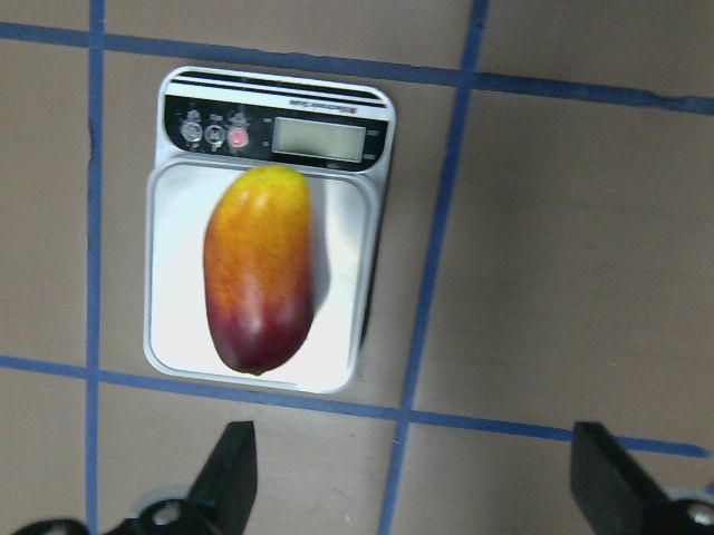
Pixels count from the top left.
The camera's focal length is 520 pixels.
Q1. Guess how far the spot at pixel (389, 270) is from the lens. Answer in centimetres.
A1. 36.1 cm or so.

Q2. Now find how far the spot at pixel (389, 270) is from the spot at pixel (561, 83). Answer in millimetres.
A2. The distance is about 163 mm.

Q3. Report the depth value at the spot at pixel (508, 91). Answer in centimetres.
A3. Maybe 33.0 cm.

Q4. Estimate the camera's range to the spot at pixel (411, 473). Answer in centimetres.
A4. 39.6 cm.

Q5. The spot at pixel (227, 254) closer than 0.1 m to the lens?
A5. No.

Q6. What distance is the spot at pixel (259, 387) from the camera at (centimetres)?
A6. I'd say 38.4 cm.

